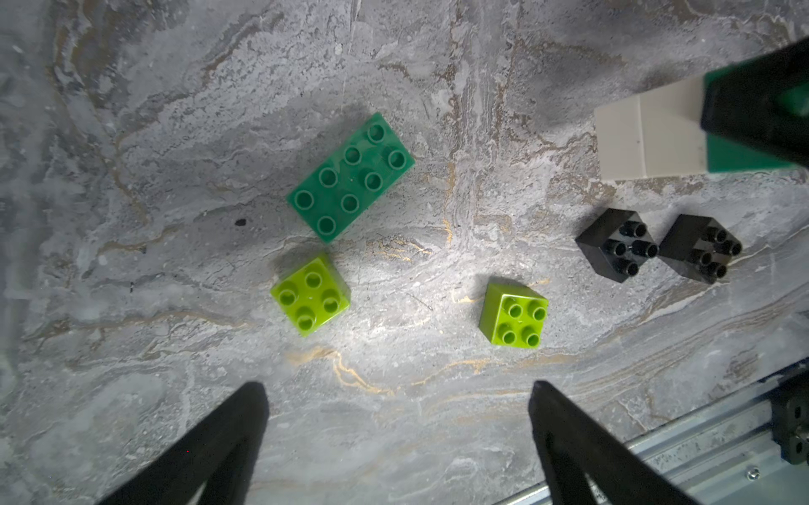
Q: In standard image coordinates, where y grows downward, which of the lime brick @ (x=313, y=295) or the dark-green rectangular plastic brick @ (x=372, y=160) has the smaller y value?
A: the dark-green rectangular plastic brick
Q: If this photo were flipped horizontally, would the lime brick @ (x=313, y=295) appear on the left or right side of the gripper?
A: right
